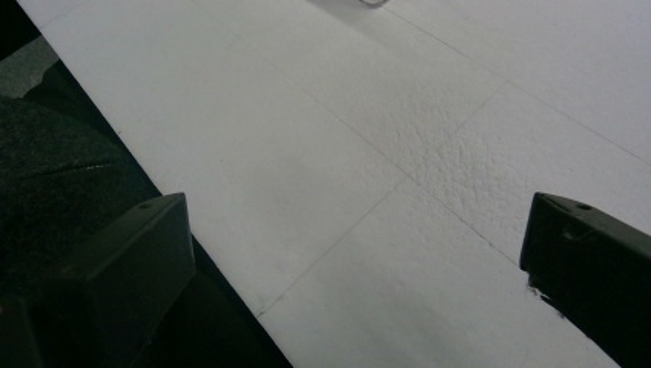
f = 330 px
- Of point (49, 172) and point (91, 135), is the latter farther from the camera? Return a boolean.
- true
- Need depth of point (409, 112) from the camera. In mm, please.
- 205 mm
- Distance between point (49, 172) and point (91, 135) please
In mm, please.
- 40 mm
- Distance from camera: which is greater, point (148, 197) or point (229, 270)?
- point (148, 197)
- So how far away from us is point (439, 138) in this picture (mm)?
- 195 mm
